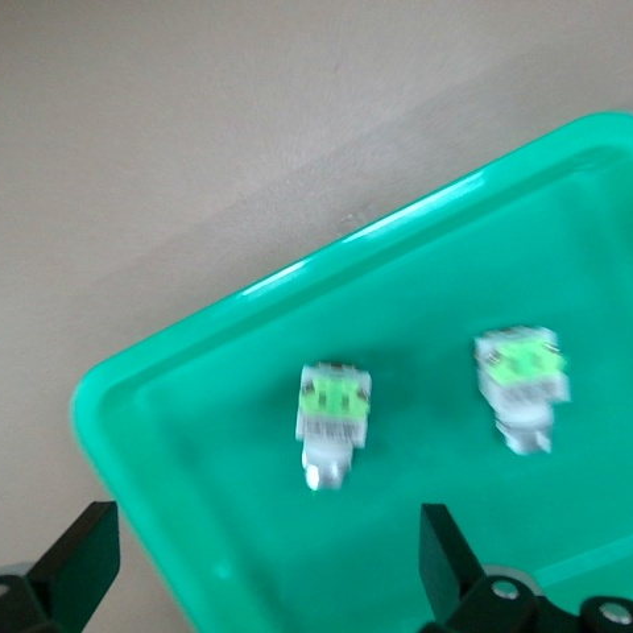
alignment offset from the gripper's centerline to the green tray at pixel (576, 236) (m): 0.154 right, 0.098 up
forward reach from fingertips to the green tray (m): 0.112
